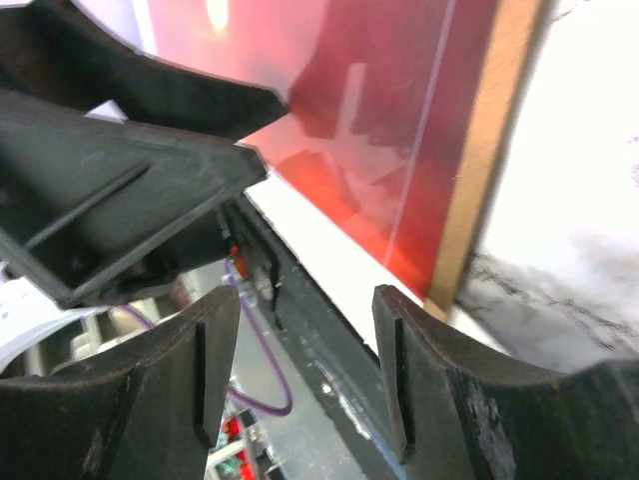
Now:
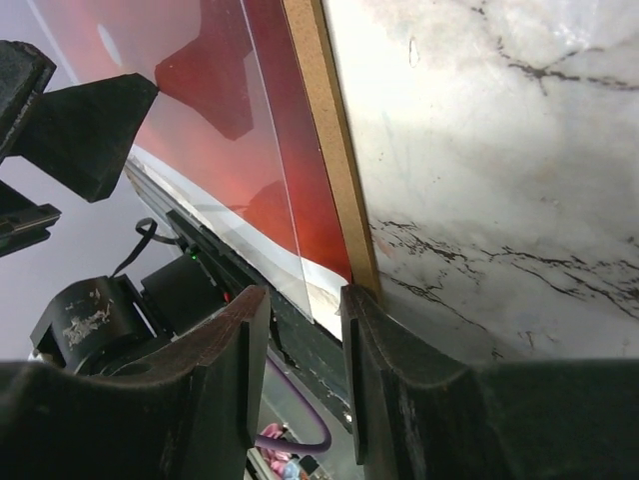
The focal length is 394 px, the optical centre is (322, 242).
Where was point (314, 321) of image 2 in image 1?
[327, 299]
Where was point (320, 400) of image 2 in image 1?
[296, 365]
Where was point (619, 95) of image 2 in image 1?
out of view
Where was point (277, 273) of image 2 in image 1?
[307, 248]
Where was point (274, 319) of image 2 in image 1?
[276, 286]
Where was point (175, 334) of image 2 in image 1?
[176, 273]
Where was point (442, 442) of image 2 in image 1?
on the gripper
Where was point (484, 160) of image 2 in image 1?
[582, 235]
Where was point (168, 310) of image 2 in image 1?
[176, 249]
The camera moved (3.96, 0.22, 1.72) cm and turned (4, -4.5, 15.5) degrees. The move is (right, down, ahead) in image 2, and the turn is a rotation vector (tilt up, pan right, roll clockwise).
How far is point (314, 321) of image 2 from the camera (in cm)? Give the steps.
In image 1: (327, 299)
Lens distortion: small
With the camera's turn undone = (327, 299) rotated by (-4, 4.5, -15.5) degrees = (377, 320)
Shift in x = 377 - 314 = 63 px
Pixels from centre = 377 - 322 = 55 px
Depth = (focal length * move right - pixels from centre * move ahead) / shift = (394 * 3.96 - 55 * 1.72) / 63 = (1560.24 - 94.6) / 63 = 1465.64 / 63 = 23.3 cm
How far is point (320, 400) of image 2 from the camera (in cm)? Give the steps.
In image 1: (296, 365)
Lens distortion: small
With the camera's turn undone = (296, 365) rotated by (-4, 4.5, -15.5) degrees = (365, 394)
Shift in x = 365 - 320 = 45 px
Pixels from centre = 365 - 322 = 43 px
Depth = (focal length * move right - pixels from centre * move ahead) / shift = (394 * 3.96 - 43 * 1.72) / 45 = (1560.24 - 73.96) / 45 = 1486.28 / 45 = 33.0 cm
